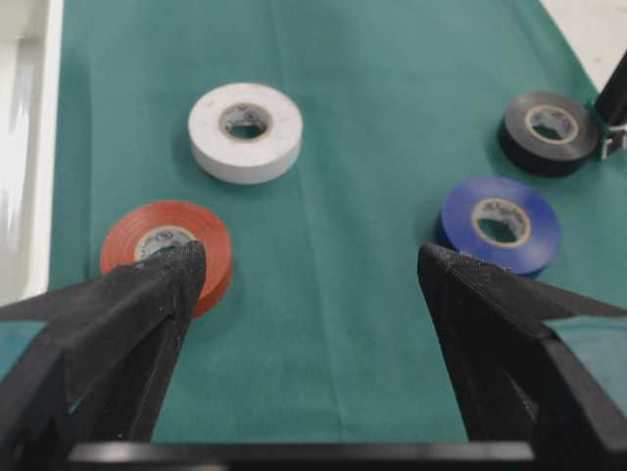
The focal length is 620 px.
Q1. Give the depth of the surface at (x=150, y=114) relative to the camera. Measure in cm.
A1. roughly 44.2 centimetres

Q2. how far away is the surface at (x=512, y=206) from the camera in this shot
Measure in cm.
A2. roughly 39.8 centimetres

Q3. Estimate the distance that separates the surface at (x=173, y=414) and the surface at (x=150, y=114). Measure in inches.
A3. roughly 8.5 inches

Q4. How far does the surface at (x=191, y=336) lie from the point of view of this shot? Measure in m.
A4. roughly 0.351 metres

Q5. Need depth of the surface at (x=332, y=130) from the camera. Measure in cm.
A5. roughly 44.7 centimetres

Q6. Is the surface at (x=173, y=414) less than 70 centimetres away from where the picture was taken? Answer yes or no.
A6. yes

